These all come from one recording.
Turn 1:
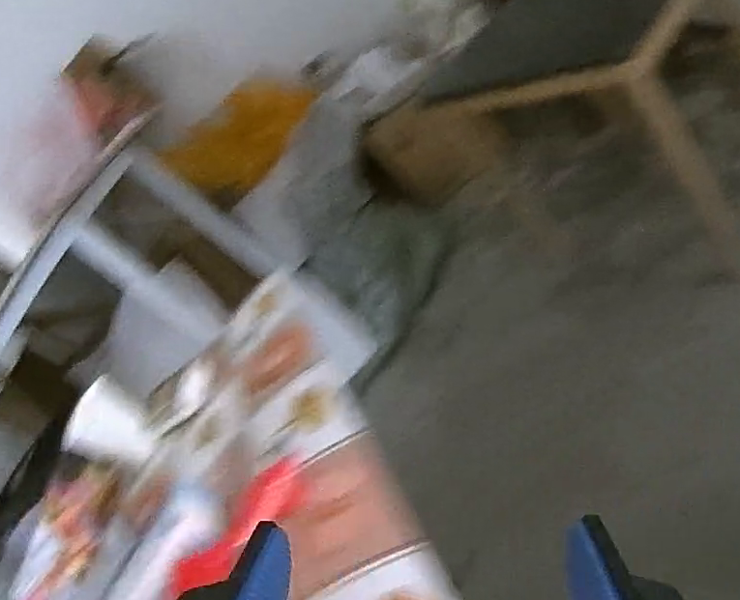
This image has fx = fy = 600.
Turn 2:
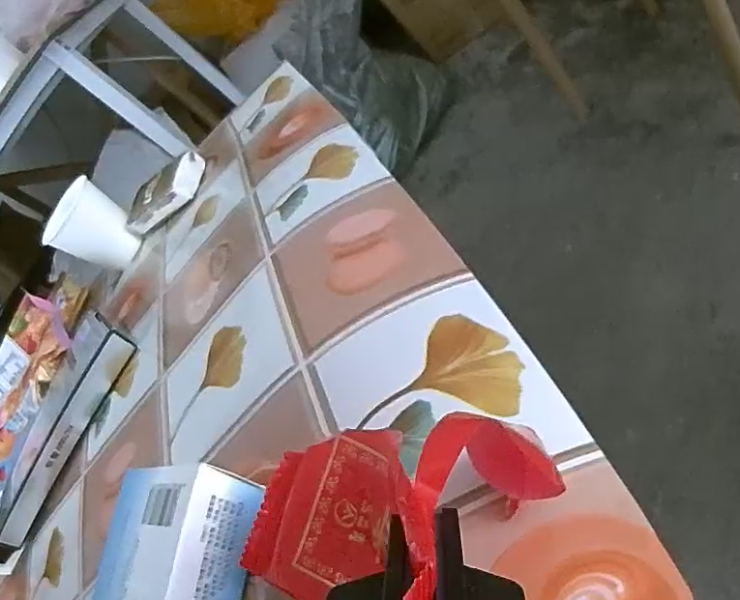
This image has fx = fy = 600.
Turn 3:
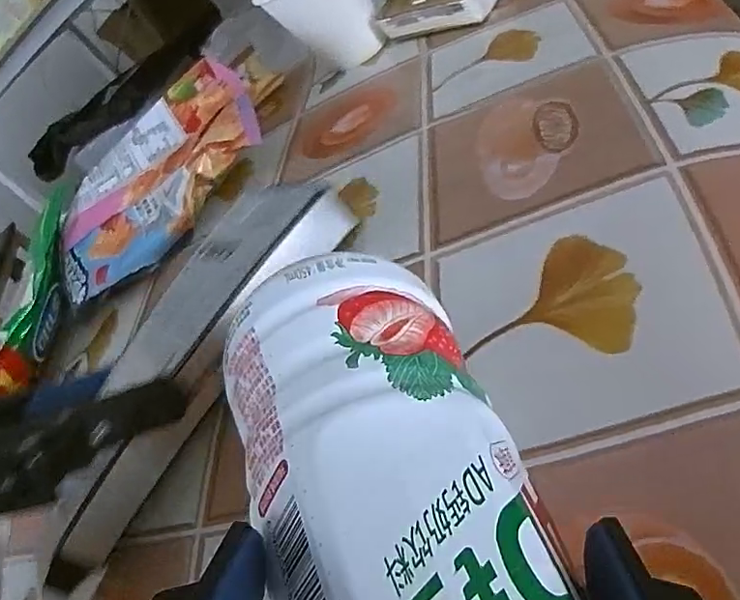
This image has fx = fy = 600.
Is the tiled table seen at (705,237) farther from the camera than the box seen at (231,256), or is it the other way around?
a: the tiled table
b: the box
b: the box
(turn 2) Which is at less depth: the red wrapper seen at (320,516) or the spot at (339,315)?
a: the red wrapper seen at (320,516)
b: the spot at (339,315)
a: the red wrapper seen at (320,516)
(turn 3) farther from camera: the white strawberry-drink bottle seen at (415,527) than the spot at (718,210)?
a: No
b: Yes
a: No
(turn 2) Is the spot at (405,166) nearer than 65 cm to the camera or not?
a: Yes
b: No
b: No
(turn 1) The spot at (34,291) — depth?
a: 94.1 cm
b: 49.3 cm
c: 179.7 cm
a: 94.1 cm
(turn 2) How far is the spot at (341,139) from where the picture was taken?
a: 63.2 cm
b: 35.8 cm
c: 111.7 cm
b: 35.8 cm
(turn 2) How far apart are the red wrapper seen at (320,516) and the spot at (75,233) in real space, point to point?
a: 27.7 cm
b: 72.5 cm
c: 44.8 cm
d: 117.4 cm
c: 44.8 cm
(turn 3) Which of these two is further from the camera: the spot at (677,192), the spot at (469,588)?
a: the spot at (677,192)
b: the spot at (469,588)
a: the spot at (677,192)
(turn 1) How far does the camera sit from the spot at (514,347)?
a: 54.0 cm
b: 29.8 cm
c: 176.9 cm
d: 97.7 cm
d: 97.7 cm
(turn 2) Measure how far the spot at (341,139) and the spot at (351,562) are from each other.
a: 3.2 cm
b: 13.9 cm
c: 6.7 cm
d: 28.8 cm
d: 28.8 cm
